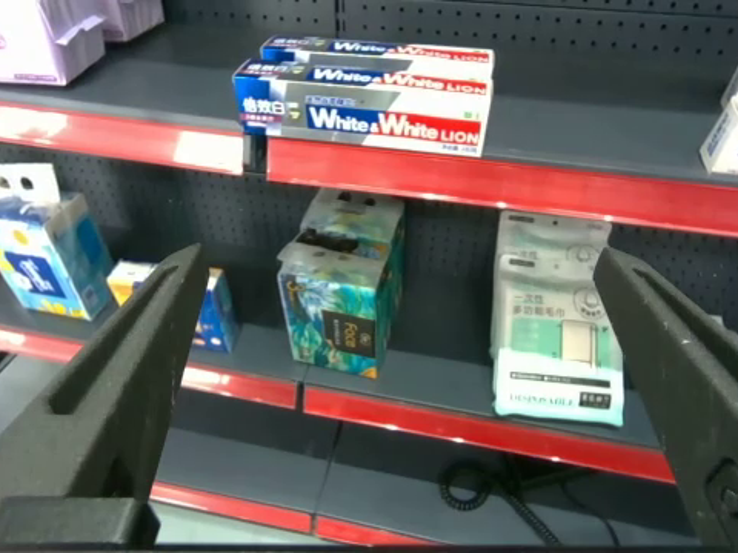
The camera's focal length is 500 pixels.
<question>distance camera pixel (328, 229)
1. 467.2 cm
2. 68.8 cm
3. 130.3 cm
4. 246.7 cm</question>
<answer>2. 68.8 cm</answer>
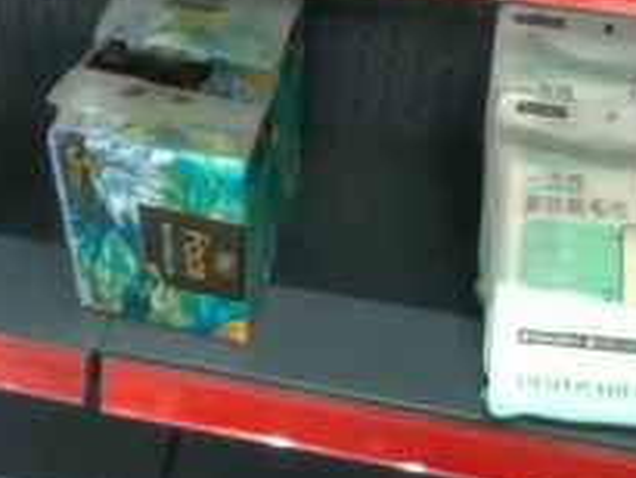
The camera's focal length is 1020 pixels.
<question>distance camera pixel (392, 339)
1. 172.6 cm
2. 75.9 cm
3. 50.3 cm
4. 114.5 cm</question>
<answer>2. 75.9 cm</answer>
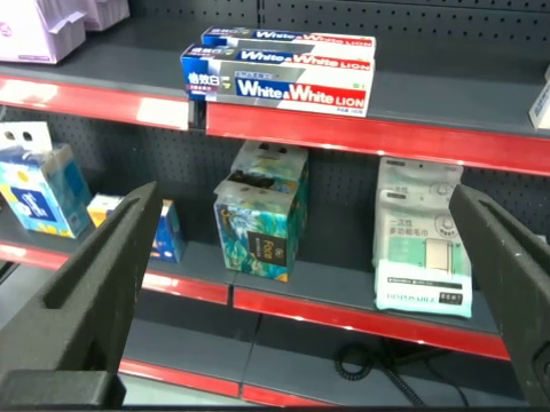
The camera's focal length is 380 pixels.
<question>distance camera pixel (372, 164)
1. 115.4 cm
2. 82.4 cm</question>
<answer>2. 82.4 cm</answer>
